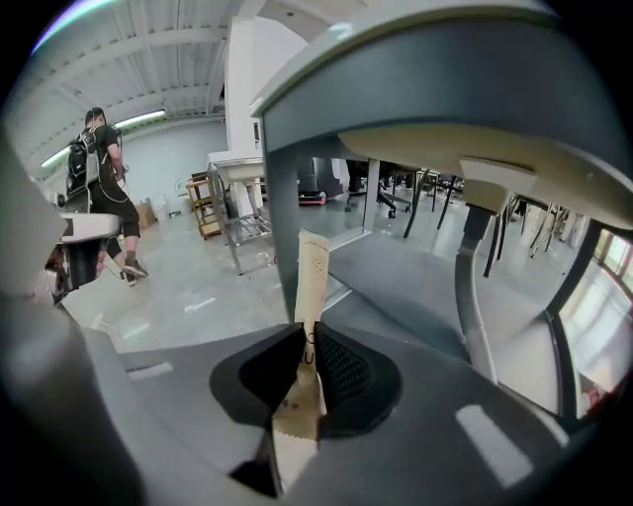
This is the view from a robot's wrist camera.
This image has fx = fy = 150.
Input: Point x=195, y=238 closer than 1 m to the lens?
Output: No
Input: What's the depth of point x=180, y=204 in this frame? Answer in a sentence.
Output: The depth is 3.42 m.
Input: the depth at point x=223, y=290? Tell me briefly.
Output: Looks like 0.89 m.
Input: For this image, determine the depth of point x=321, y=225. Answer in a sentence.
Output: The camera is 0.98 m from point x=321, y=225.
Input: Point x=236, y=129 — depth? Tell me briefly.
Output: 1.11 m, roughly.
